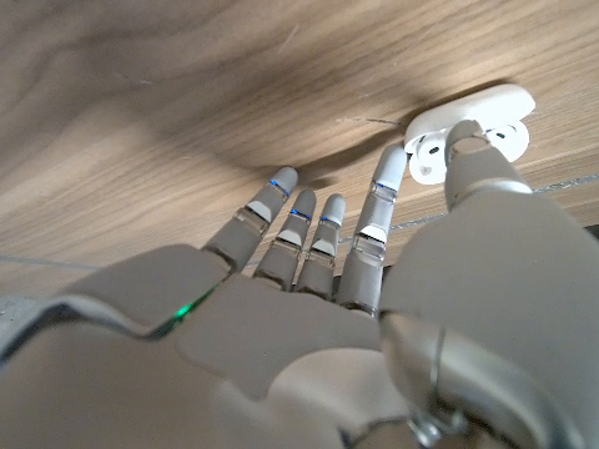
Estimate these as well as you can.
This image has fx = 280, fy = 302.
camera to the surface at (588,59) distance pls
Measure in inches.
The camera sees the surface at (588,59) at a depth of 4.4 in.

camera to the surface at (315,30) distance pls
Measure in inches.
The camera sees the surface at (315,30) at a depth of 4.0 in.

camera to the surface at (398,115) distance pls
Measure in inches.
The camera sees the surface at (398,115) at a depth of 5.6 in.

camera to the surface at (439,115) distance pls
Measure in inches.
The camera sees the surface at (439,115) at a depth of 5.2 in.

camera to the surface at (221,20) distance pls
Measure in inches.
The camera sees the surface at (221,20) at a depth of 3.8 in.

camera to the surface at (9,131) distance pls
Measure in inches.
The camera sees the surface at (9,131) at a depth of 5.6 in.

